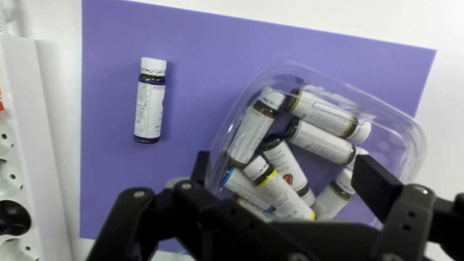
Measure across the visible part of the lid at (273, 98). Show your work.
Actual span ≈ 2.1 cm
Endpoints: (261, 92), (282, 103)
Span in the image = sqrt((282 - 261)^2 + (103 - 92)^2) = 24 px
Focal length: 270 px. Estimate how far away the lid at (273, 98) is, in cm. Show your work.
Depth = focal length * actual span / span in the image = 270 * 2.1 / 24 = 23.6 cm
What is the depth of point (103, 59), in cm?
25.6
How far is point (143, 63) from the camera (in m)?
0.238
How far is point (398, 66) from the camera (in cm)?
24.8
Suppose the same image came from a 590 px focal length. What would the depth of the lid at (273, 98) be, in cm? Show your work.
Depth = focal length * actual span / span in the image = 590 * 2.1 / 24 = 51.6 cm
